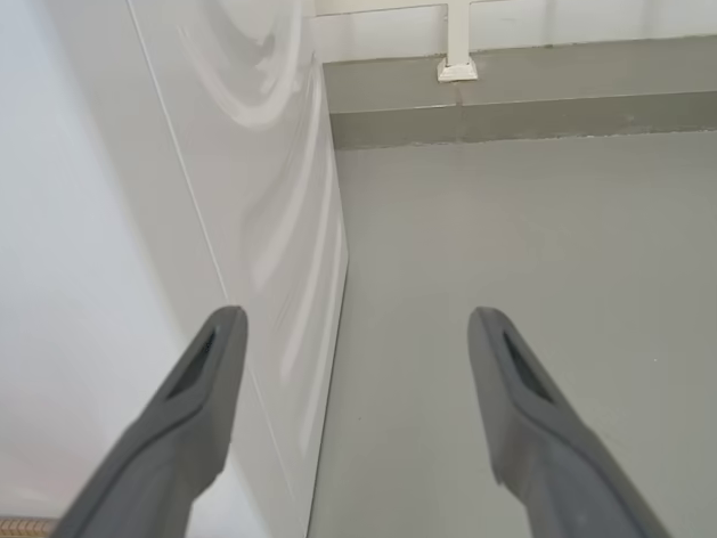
What depth would a depth sensor at the camera report for the point at (625, 57) (centimeters)? Roughly is fine. 106cm
From the camera, how far is the point at (203, 280) (centimeters)? Roughly is fine. 28cm
How much further away from here is the point at (459, 149) than the point at (162, 236) (centimeters)? Roughly is fine. 75cm
in the picture how much farther away the point at (352, 40) is than the point at (363, 367)
Measure in centimeters. Roughly is fine. 45cm
How far is the point at (414, 482) from where the picture was taken (centimeters)? Roughly is fine. 54cm
Straight-line distance, the point at (363, 367) to the point at (352, 40) (centimeters)? Roughly is fine. 73cm
